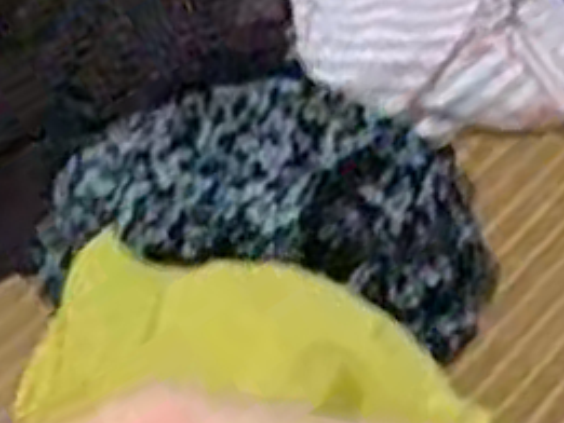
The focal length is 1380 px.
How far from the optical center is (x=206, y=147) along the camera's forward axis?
3.239ft

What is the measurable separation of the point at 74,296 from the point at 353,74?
0.297 meters

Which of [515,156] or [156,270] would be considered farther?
[515,156]

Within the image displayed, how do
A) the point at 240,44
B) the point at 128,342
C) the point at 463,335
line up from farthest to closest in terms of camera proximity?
the point at 240,44, the point at 463,335, the point at 128,342

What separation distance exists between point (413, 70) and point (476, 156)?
3.29 inches

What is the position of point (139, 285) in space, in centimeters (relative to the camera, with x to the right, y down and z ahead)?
(-9.0, 4.7, 89.2)

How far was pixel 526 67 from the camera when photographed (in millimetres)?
1049

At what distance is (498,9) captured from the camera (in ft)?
3.468

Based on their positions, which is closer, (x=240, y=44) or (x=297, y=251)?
(x=297, y=251)

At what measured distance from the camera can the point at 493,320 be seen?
98.2 cm

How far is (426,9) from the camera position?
41.59 inches

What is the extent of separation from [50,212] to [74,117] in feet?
0.241

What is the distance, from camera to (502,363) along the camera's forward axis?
0.959m

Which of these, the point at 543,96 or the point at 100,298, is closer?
the point at 100,298

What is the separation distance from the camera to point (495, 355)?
3.154 feet

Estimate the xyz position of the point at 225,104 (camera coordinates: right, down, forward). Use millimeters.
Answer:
(-41, -79, 1022)

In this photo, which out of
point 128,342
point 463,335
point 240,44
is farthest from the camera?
point 240,44

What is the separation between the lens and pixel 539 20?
3.492 ft

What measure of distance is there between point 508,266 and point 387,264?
112 millimetres

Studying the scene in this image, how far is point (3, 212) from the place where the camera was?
103.9 cm

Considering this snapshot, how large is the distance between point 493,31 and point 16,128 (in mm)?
367

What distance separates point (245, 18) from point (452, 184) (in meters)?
0.226

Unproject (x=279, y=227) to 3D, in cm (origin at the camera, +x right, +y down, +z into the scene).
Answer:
(-0.1, 1.1, 92.5)
